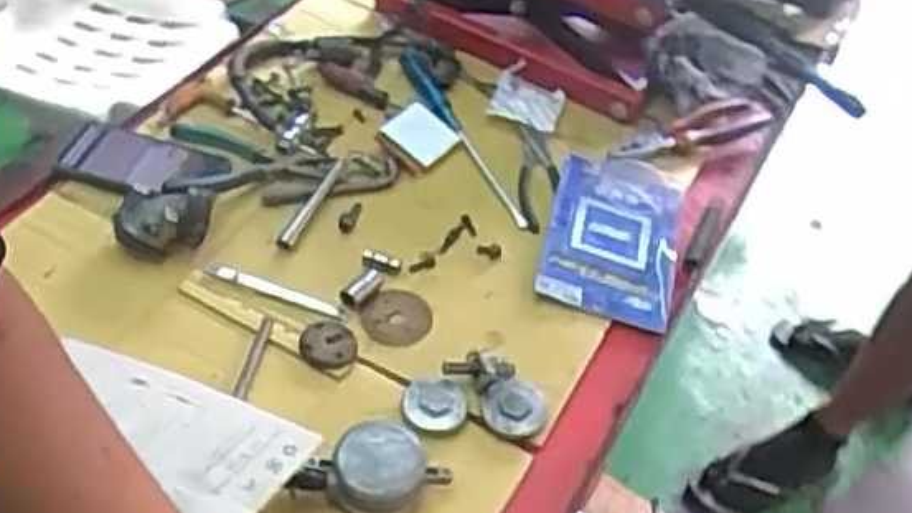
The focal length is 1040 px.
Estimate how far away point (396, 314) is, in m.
0.930
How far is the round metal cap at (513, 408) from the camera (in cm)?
86.3
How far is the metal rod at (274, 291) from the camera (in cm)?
94.7
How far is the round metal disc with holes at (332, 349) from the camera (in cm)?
90.8
